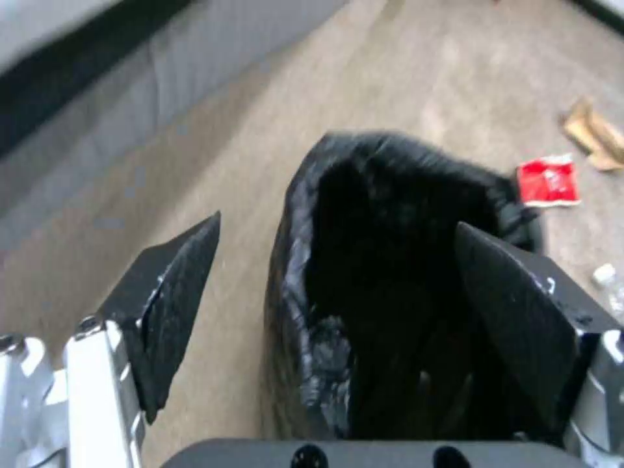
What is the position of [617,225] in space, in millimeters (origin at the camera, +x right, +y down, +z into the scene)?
(752, -15, 770)

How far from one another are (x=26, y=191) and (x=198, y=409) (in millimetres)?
302

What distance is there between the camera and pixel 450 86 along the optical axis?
2.707 ft

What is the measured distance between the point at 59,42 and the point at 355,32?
68.4cm

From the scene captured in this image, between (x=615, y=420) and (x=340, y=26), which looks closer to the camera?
(x=615, y=420)

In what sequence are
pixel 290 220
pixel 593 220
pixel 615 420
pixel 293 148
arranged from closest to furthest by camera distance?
1. pixel 615 420
2. pixel 290 220
3. pixel 293 148
4. pixel 593 220

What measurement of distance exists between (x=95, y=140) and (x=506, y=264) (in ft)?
1.71

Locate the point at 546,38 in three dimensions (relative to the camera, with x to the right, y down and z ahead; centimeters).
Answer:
(81.1, -50.7, 108.2)

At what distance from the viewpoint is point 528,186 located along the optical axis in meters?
0.71

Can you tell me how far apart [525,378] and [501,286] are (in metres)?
0.02

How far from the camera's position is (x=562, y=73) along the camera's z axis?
3.314 ft

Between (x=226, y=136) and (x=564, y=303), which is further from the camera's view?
(x=226, y=136)

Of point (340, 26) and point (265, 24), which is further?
point (340, 26)

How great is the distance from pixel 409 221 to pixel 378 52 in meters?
0.60

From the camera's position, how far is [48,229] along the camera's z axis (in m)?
0.44

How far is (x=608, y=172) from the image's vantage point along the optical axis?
852 mm

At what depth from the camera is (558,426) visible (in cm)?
8.5

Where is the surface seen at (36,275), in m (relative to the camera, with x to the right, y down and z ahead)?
(-0.365, 0.041, 0.414)

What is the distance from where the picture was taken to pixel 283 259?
0.556 ft

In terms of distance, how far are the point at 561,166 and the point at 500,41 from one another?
17.15 inches

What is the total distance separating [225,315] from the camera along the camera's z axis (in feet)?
1.50

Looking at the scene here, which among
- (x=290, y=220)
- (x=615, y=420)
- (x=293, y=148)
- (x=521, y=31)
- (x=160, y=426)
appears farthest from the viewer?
(x=521, y=31)

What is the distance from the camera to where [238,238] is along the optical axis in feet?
1.67
